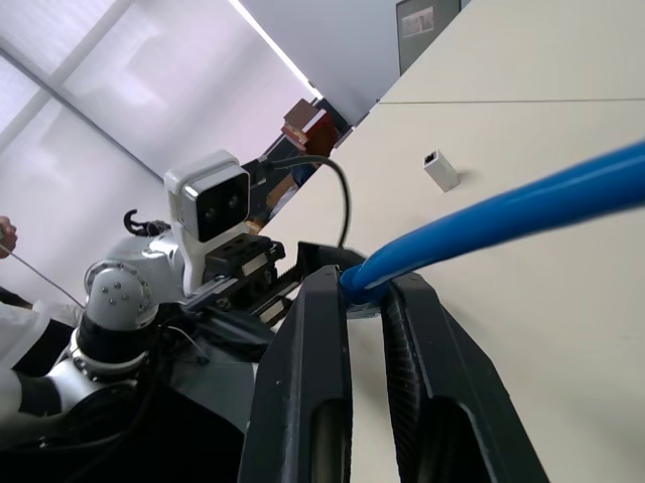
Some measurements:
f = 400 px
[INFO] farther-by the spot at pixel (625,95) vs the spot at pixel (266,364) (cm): 23
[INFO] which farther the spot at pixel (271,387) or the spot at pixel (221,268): spot at pixel (221,268)
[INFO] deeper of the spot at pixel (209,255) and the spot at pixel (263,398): spot at pixel (209,255)
